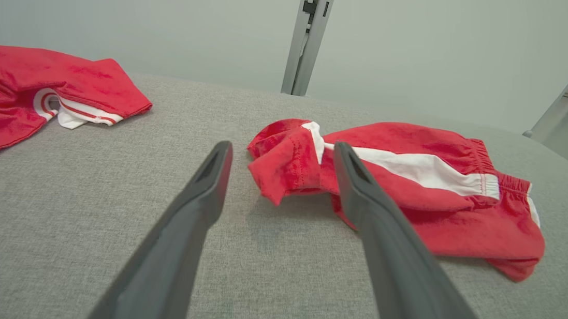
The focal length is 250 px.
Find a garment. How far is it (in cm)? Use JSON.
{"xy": [467, 205], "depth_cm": 21.8}
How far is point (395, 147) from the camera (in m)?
0.25
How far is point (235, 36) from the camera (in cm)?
64.5
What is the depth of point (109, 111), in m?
0.27
